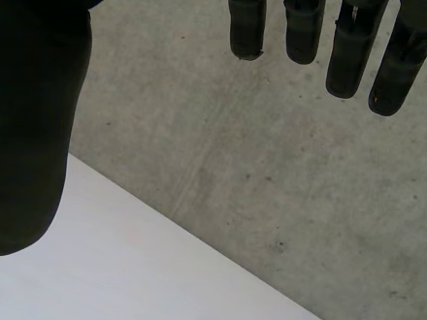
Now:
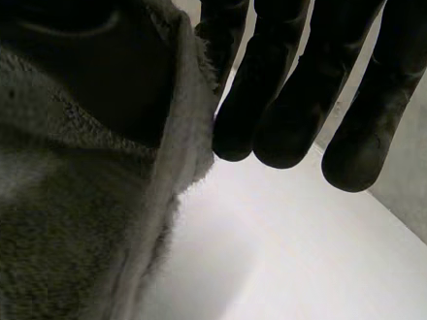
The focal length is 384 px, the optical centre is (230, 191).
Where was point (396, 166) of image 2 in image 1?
[350, 295]
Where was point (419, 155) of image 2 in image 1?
[369, 282]
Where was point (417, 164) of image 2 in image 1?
[370, 291]
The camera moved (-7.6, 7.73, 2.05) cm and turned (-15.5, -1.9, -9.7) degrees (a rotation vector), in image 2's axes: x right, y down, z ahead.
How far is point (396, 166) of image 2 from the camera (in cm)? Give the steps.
In image 1: (350, 295)
Lens distortion: small
Without the rotation = (350, 295) rotated by (15.5, 1.9, 9.7) degrees = (349, 209)
Shift in x = 349 - 396 = -47 px
Pixels from centre = 349 - 230 = 119 px
Depth = (focal length * move right - pixels from centre * move ahead) / shift = (384 * (-7.6) - 119 * 2.05) / (-47) = (-2918.4 - 243.95) / (-47) = -3162.35 / (-47) = 67.3 cm
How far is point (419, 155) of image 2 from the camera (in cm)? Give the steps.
In image 1: (369, 282)
Lens distortion: small
Without the rotation = (369, 282) rotated by (15.5, 1.9, 9.7) degrees = (370, 200)
Shift in x = 370 - 419 = -49 px
Pixels from centre = 370 - 230 = 140 px
Depth = (focal length * move right - pixels from centre * move ahead) / shift = (384 * (-7.6) - 140 * 2.05) / (-49) = (-2918.4 - 287) / (-49) = -3205.4 / (-49) = 65.4 cm
